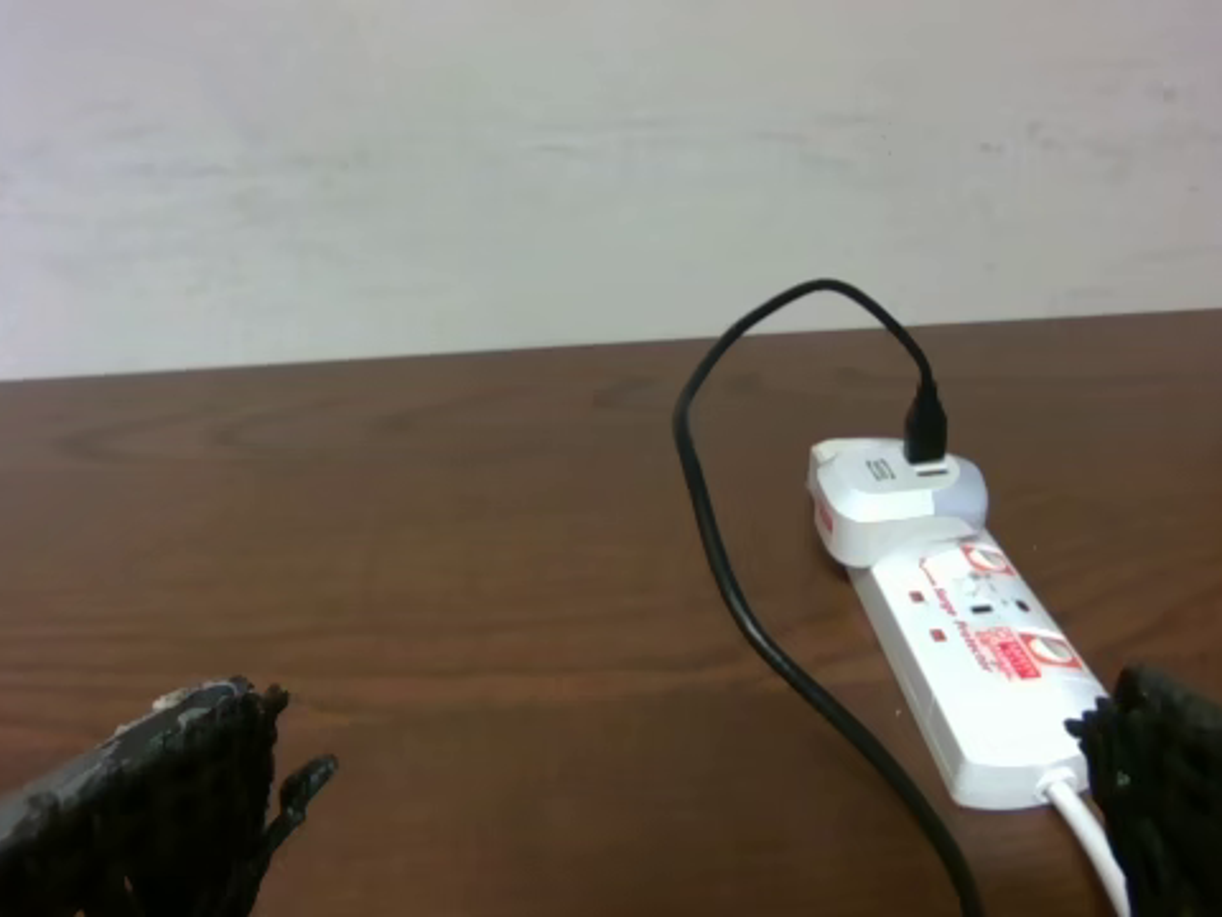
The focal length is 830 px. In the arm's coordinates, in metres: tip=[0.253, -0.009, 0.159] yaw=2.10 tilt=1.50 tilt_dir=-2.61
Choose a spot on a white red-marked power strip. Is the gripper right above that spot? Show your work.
White red-marked power strip: at (978, 668)
Spot straight below the gripper: below the picture
Offset right in the picture: about 0.104 m
Offset up in the picture: about 0.157 m
Picture right, in the arm's axes = (cos(yaw), sin(yaw)) = (cos(2.10), sin(2.10)) = (-0.505, 0.863)
Picture up, in the arm's axes = (-sin(yaw), cos(yaw)) = (-0.863, -0.505)
Move = offset right * picture right + offset up * picture up = 0.104 * (-0.505, 0.863) + 0.157 * (-0.863, -0.505) = (-0.188, 0.010) m
New position = tip + move = (0.253, -0.009) + (-0.188, 0.010) = (0.065, 0.001) m
Distance to move = sqrt((-0.188)^2 + 0.010^2) = 0.188 m
Lined up (within 0.02 m)? 0.188 >= 0.02, so no
